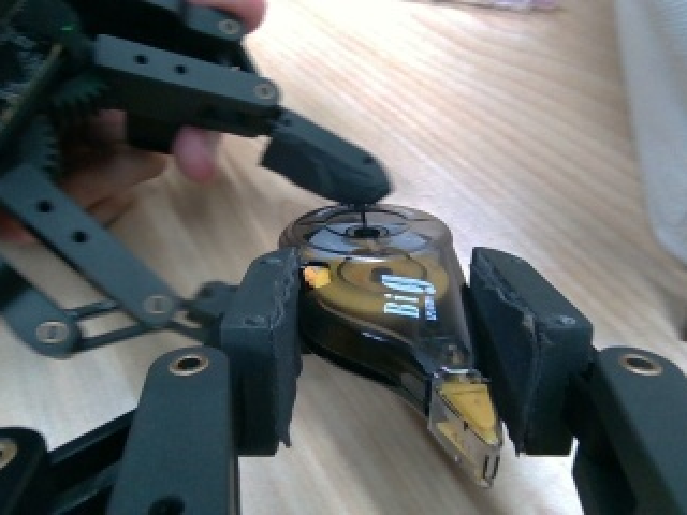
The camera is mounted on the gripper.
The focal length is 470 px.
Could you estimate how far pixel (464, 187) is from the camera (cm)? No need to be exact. Roughly 17 cm
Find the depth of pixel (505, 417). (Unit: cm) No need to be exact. Roughly 8 cm
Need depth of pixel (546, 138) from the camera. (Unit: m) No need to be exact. Roughly 0.17 m
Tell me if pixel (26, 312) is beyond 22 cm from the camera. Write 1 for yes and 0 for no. 0
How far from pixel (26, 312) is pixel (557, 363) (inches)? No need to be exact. Roughly 4 in
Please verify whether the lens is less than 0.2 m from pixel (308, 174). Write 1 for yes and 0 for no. 1
